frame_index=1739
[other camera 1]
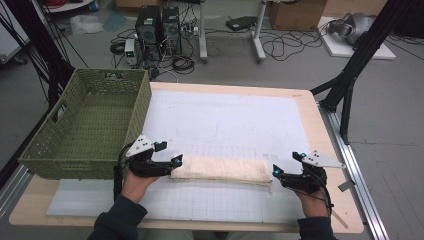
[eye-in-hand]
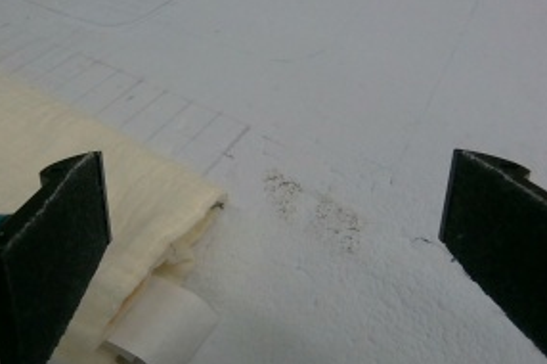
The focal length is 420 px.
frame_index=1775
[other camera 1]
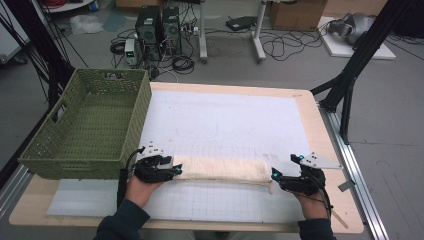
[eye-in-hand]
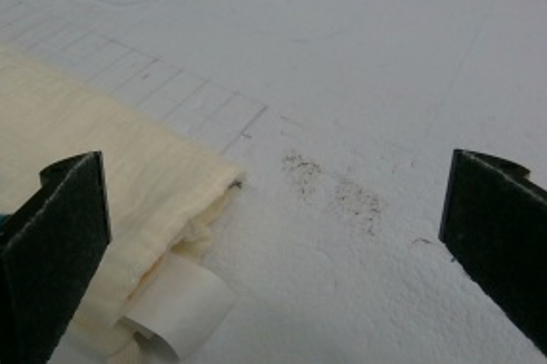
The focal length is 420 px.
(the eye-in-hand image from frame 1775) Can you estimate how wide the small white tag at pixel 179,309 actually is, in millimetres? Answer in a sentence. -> Measured across, the small white tag at pixel 179,309 comes to 30 millimetres.
